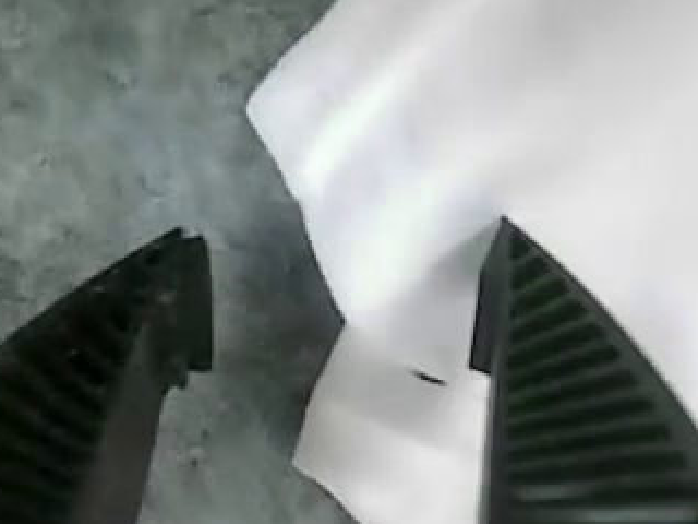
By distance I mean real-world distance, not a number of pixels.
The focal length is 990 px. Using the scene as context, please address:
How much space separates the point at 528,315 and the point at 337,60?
0.139 ft

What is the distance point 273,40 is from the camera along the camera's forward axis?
13.0 centimetres

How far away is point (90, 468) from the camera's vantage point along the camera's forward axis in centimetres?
9.6

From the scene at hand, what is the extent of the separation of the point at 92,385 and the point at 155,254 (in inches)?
1.04

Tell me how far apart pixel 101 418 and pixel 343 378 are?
0.206 ft

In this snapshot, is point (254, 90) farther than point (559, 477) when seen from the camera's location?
Yes

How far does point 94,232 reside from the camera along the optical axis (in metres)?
0.144

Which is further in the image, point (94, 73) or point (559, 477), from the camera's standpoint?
point (94, 73)

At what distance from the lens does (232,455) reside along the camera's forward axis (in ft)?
0.560

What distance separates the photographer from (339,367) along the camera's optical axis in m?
0.159

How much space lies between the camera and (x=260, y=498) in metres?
0.177

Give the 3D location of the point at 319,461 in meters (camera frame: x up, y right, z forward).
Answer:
(-0.033, -0.005, 0.168)

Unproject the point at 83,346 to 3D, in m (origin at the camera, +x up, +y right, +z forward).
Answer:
(-0.010, -0.030, 0.111)

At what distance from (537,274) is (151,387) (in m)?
0.048

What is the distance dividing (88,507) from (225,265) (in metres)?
0.060

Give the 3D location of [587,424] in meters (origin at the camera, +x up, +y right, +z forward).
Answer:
(-0.015, 0.022, 0.099)

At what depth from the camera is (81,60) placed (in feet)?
0.422

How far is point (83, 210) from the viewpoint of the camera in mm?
141

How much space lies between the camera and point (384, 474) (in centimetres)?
16.5

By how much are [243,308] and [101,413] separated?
5.4 centimetres
